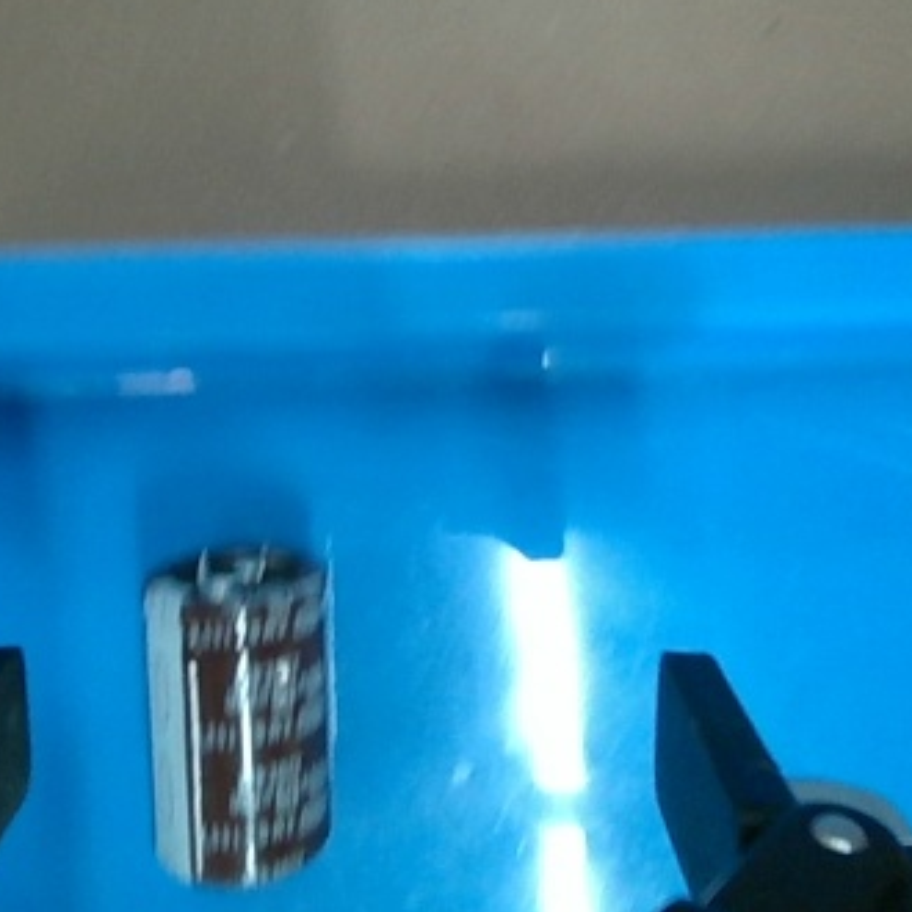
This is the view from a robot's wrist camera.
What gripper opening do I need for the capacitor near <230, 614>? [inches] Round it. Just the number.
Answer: 1
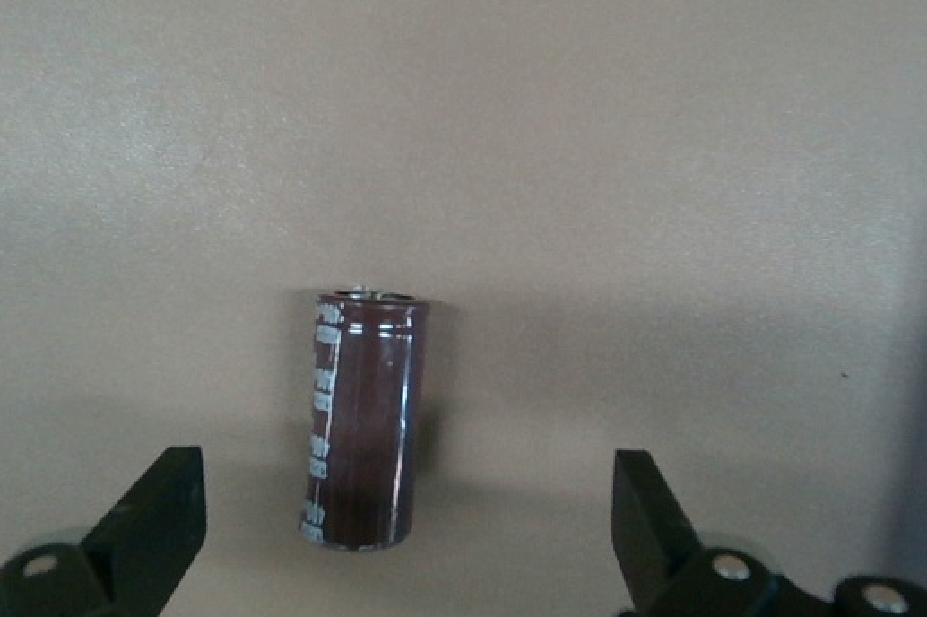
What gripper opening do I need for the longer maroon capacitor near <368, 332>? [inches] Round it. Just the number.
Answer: 1
